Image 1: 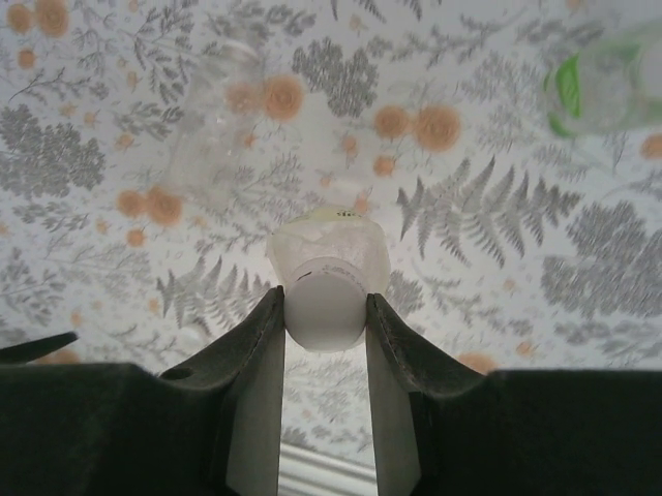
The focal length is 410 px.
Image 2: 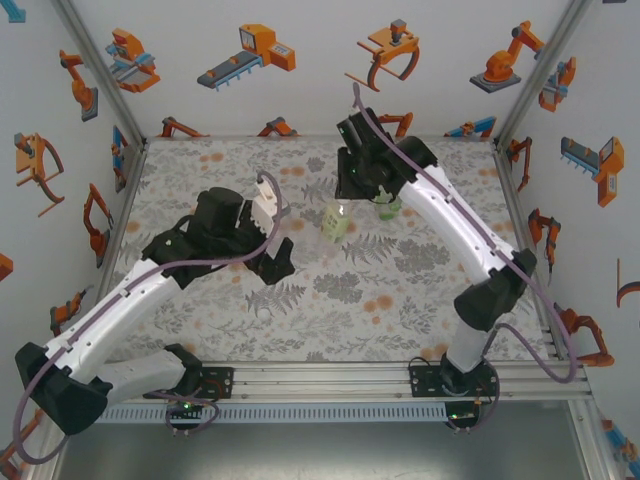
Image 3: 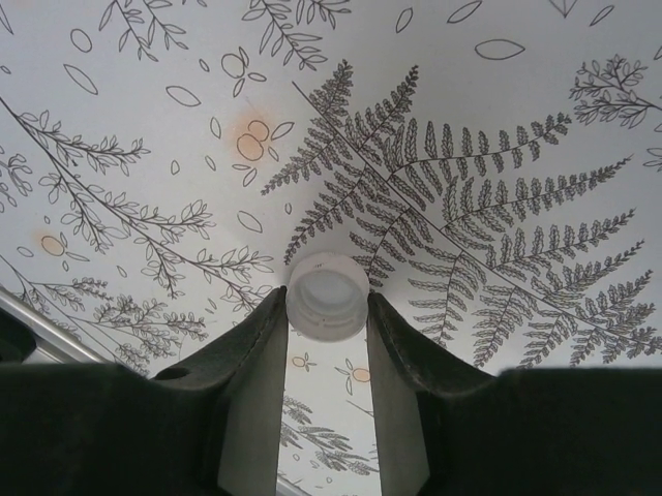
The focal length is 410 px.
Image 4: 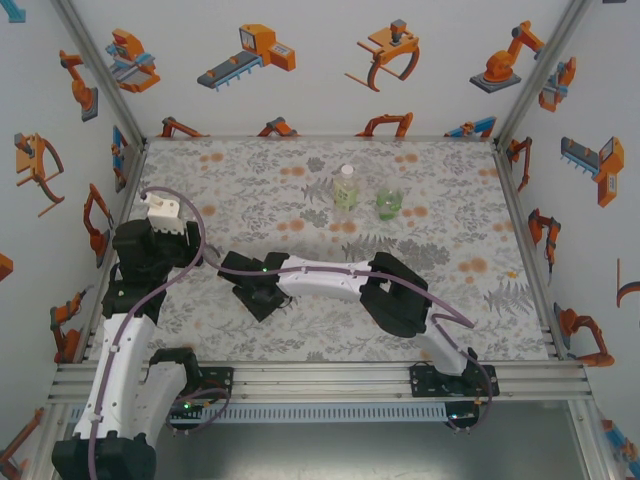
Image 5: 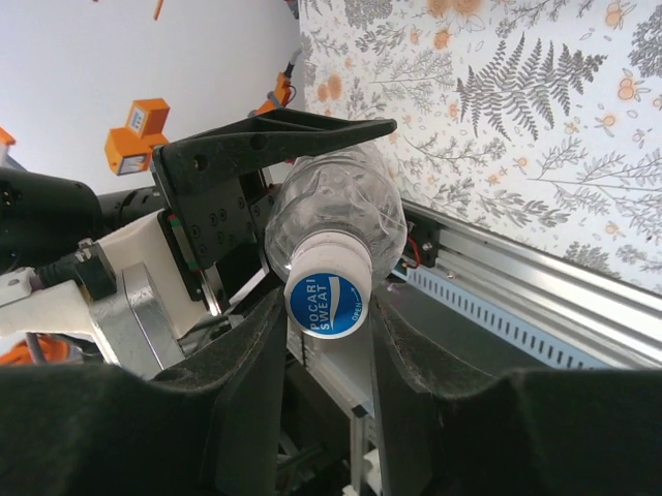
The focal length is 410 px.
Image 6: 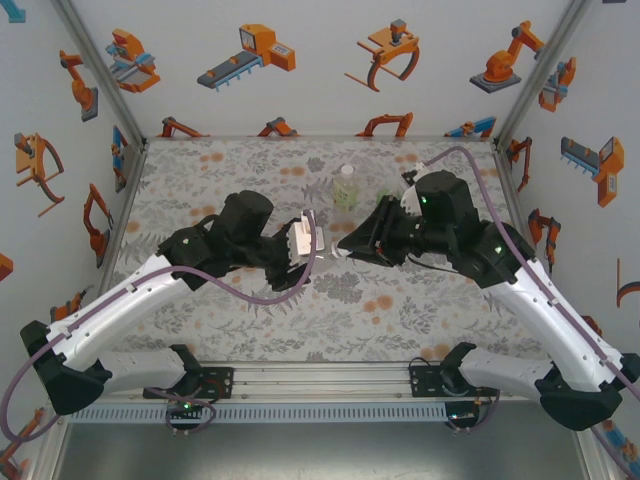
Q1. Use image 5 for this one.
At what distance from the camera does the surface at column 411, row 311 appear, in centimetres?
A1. roughly 66.1 centimetres

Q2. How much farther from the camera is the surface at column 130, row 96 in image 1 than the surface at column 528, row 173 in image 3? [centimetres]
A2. 29.4 centimetres

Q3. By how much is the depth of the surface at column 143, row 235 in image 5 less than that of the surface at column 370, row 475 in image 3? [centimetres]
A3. 3.4 centimetres

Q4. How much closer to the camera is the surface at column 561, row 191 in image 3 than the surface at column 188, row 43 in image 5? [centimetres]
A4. 55.6 centimetres

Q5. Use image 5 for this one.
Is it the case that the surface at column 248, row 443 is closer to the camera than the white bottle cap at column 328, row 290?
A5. yes

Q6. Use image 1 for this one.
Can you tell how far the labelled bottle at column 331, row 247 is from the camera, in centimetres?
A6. roughly 16.7 centimetres

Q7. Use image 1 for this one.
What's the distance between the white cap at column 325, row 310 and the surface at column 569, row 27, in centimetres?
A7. roughly 33.2 centimetres

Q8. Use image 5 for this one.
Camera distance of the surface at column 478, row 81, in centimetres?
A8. roughly 44.4 centimetres

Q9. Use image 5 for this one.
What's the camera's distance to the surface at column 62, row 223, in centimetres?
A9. roughly 21.5 centimetres

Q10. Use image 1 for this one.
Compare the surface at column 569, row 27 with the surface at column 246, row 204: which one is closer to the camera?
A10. the surface at column 569, row 27

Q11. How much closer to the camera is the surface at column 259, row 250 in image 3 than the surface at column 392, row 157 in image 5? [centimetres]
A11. 44.9 centimetres

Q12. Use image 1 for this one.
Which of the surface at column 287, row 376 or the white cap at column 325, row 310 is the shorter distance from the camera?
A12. the surface at column 287, row 376

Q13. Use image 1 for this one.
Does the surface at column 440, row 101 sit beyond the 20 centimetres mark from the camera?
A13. yes

